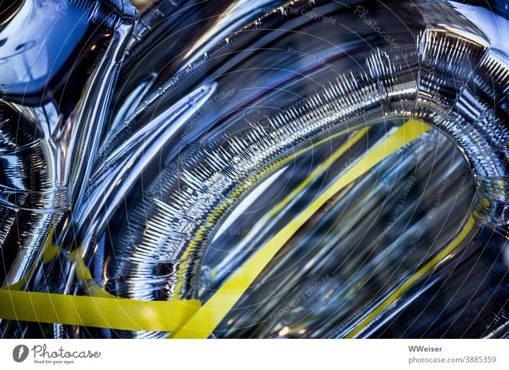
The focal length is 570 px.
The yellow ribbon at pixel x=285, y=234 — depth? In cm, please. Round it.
38cm.

